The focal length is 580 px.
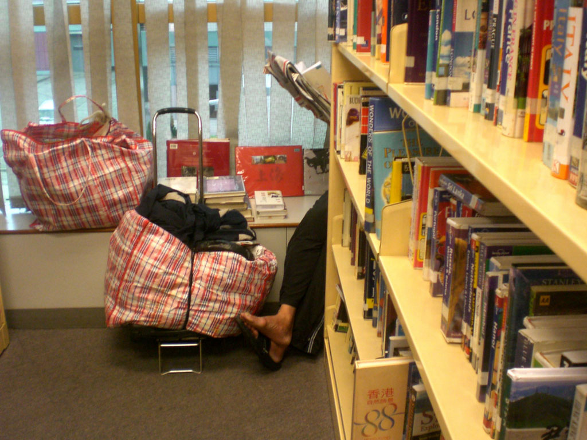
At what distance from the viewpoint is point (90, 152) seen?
7.57 ft

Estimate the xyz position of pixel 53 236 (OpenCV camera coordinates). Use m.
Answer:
(-1.00, 0.07, 2.42)

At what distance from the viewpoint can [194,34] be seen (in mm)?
2715

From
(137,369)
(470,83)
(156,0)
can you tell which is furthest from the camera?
(156,0)

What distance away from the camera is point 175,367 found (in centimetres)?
228

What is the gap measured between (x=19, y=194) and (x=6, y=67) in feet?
1.95

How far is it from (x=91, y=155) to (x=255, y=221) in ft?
2.34

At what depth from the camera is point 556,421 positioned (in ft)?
1.92

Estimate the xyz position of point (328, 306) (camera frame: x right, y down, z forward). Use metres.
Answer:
(0.13, 0.32, 2.19)

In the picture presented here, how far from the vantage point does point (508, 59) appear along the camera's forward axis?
0.73 m

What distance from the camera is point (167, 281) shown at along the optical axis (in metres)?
2.09

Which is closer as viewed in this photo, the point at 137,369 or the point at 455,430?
the point at 455,430

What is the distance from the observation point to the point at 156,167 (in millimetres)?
2510

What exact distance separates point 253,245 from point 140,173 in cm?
55

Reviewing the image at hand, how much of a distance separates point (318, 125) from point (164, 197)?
0.93 m

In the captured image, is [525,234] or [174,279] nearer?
[525,234]

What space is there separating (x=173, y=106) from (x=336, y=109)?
1.21 metres

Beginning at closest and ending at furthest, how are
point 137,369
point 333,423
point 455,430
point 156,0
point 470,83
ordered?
point 455,430, point 470,83, point 333,423, point 137,369, point 156,0

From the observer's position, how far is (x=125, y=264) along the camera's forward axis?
6.96 ft

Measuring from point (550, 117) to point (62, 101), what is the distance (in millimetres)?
2575

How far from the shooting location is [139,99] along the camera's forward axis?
110 inches

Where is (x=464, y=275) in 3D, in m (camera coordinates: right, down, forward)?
(0.26, 0.09, 0.90)

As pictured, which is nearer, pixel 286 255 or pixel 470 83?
pixel 470 83
